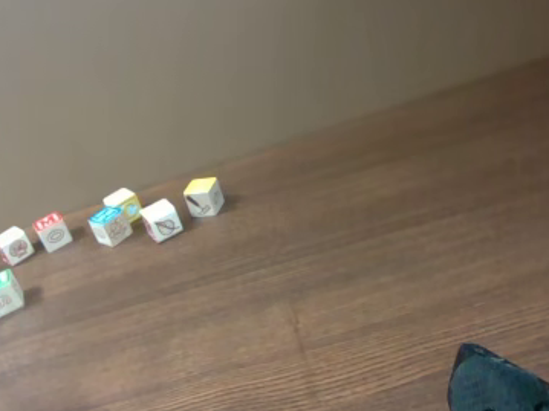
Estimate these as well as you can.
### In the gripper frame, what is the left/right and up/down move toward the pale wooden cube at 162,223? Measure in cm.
left by 5.1 cm, down by 17.4 cm

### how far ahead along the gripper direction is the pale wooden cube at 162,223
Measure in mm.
371 mm

